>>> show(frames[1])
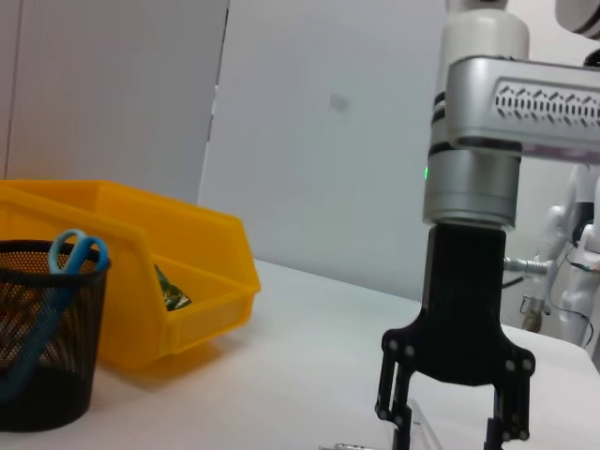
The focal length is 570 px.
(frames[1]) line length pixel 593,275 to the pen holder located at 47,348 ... 164cm.
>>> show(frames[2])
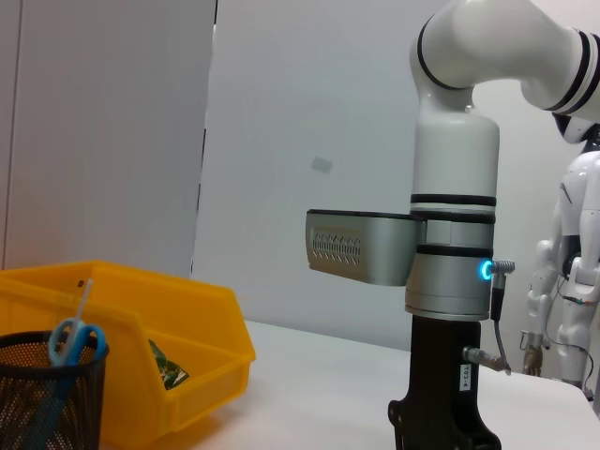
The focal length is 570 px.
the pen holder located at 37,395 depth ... 36cm.
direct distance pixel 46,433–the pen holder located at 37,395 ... 3cm.
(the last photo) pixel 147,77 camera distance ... 75cm.
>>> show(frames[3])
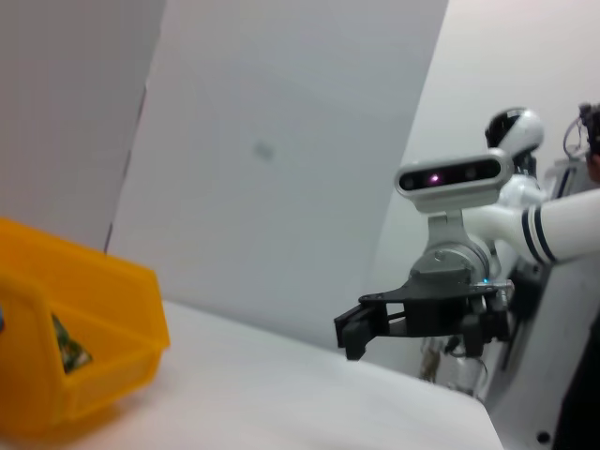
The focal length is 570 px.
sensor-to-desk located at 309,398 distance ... 63cm.
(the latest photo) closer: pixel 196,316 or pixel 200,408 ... Pixel 200,408.
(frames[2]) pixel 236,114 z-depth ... 91cm.
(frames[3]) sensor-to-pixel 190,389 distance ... 58cm.
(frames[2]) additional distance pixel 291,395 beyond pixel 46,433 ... 26cm.
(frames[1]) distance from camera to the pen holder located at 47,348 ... 36cm.
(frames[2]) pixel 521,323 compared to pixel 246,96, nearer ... Pixel 246,96.
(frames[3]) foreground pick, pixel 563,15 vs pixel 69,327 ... Pixel 69,327.
